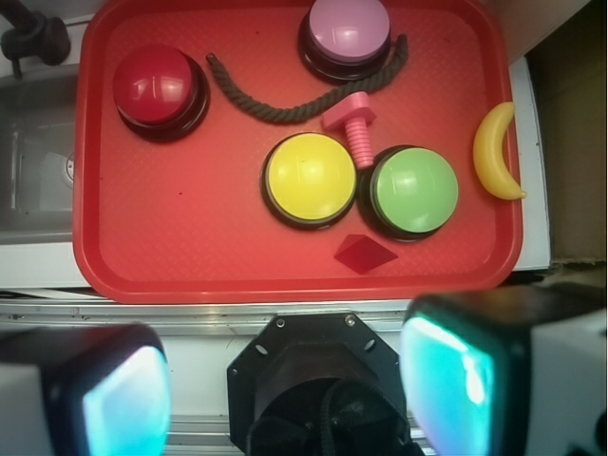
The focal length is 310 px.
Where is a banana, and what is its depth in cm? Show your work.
Position in the image: (496, 151)
Opposite edges: (490, 110), (502, 199)
Apparent size = √((502 - 490)² + (199 - 110)²) = 90 px
Physical size ≈ 8.2 cm
Distance = focal length × physical size / apparent size = 310 × 8.2 / 90 = 28.2 cm
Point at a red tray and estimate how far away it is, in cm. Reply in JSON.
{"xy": [105, 256], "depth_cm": 28.2}
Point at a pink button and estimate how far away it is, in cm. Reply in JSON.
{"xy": [347, 30], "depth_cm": 26.0}
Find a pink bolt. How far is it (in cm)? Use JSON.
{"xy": [355, 127], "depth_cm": 26.3}
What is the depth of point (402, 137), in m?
0.291
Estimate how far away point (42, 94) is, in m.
0.288
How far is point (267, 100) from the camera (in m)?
0.291
